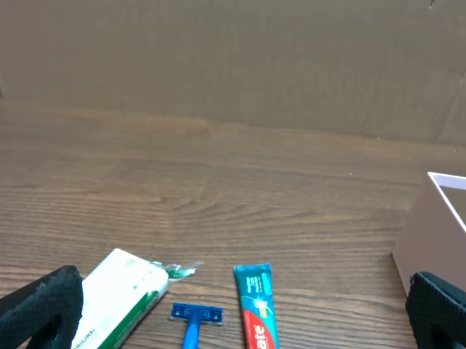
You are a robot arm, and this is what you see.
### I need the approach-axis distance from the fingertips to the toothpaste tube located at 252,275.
Roughly 155 mm

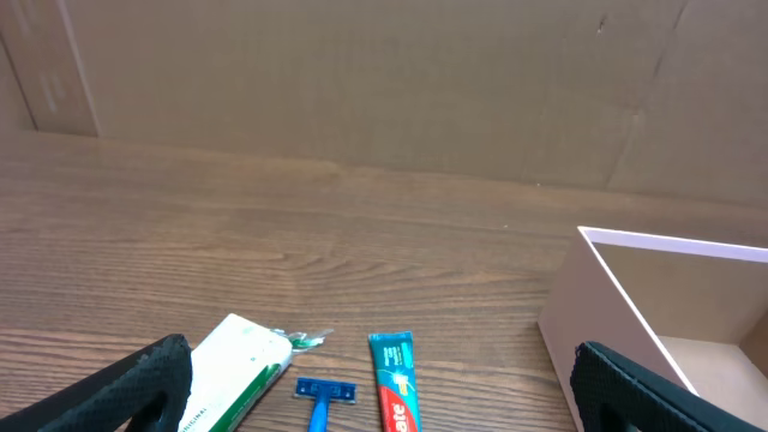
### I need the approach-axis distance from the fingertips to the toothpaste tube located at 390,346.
Roughly 154 mm

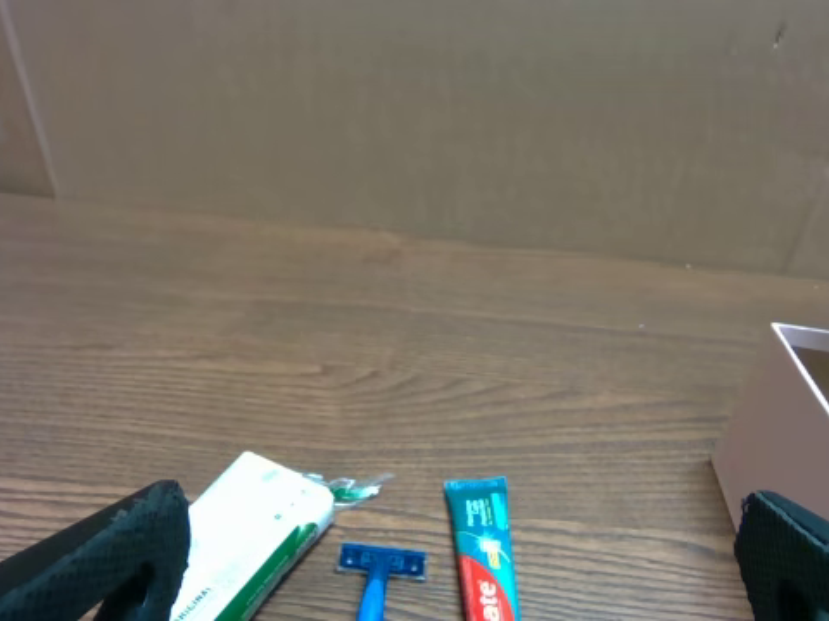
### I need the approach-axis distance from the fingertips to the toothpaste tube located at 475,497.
Roughly 155 mm

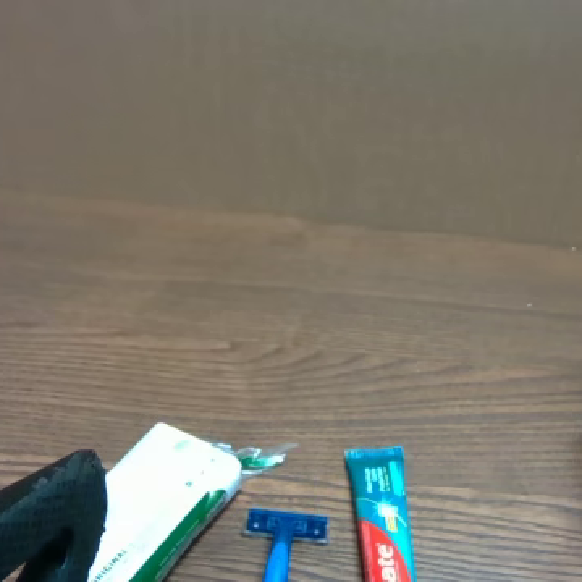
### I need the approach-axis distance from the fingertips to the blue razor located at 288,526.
Roughly 112 mm

